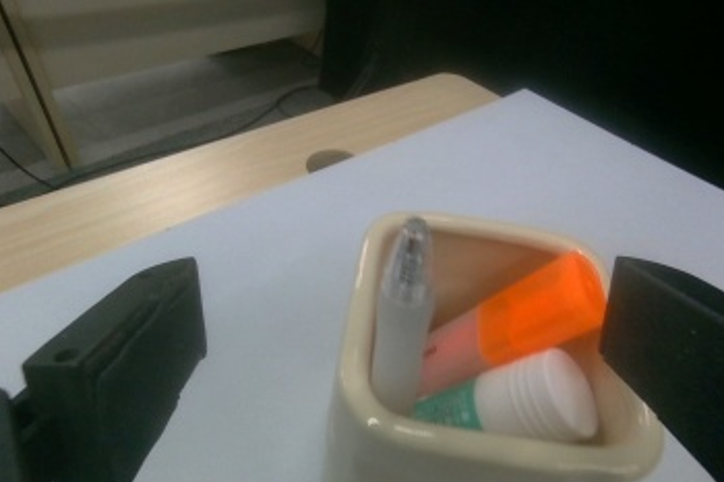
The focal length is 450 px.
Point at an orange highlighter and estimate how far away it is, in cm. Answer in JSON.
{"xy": [549, 309], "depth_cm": 13.3}
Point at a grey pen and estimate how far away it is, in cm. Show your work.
Location: (404, 300)
Edge pixels: (378, 312), (431, 317)
Apparent span = √((431 - 378)² + (317 - 312)²) = 53 px
Real span ≈ 1.0 cm
Distance from the camera = focal length × real span / apparent span = 450 × 1.0 / 53 = 8.5 cm
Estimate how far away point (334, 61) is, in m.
1.616
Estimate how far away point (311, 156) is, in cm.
39.4
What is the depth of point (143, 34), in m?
1.264
